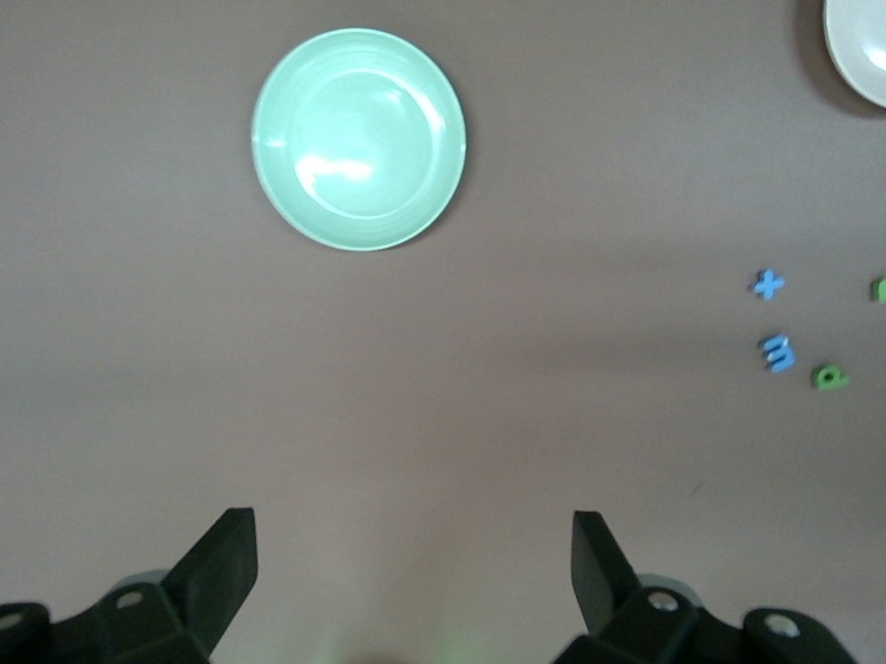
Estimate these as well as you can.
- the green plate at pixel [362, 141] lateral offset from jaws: 7.4 cm to the left.
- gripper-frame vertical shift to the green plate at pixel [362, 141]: 22.2 cm up.
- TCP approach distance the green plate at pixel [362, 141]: 38.0 cm.
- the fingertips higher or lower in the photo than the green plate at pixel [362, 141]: Lower.
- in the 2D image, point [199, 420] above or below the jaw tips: Above.
